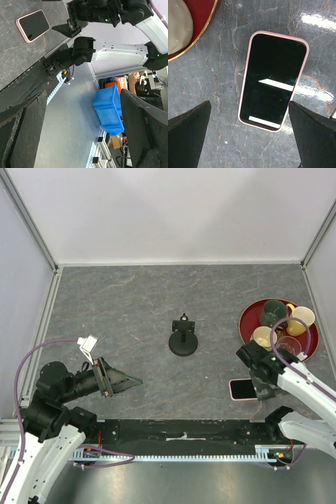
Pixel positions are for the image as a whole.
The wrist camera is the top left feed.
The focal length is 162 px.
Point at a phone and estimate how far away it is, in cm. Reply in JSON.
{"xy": [33, 25], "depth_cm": 51.4}
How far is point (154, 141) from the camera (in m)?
0.072
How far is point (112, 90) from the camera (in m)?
0.861
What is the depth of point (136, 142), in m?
0.100
